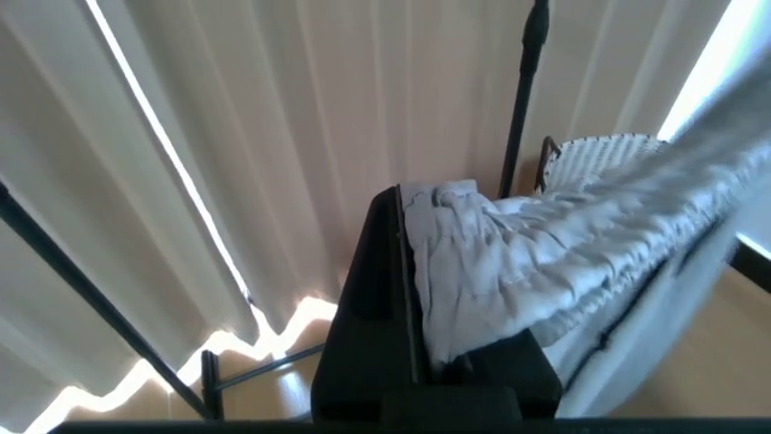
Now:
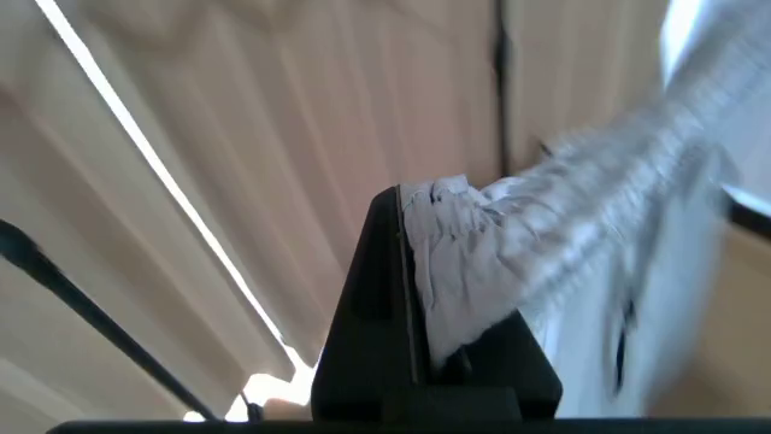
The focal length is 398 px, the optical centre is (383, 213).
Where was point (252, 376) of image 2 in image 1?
[214, 333]
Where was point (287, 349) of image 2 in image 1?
[254, 310]
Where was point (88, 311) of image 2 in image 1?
[40, 243]
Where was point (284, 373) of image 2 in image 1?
[249, 335]
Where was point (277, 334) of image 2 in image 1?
[246, 293]
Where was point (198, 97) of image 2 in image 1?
[196, 28]
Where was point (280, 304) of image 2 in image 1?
[253, 264]
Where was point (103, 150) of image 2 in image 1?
[80, 68]
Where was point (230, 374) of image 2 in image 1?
[191, 325]
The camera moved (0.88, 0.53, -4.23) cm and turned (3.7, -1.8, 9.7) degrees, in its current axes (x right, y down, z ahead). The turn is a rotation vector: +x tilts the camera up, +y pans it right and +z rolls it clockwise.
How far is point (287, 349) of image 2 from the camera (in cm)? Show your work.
Match in image 1: (254, 310)
Lens distortion: small
With the camera's turn undone = (254, 310) rotated by (-3.7, 1.8, -9.7) degrees = (286, 356)
Disparity in y = 356 - 349 = 7 px, too small to triangulate
Depth by eye ~ 108.1 cm
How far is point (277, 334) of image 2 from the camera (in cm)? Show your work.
Match in image 1: (246, 293)
Lens distortion: small
With the camera's turn undone = (246, 293) rotated by (-3.7, 1.8, -9.7) degrees = (275, 340)
Disparity in y = 340 - 334 = 6 px, too small to triangulate
Depth by eye ~ 104.1 cm
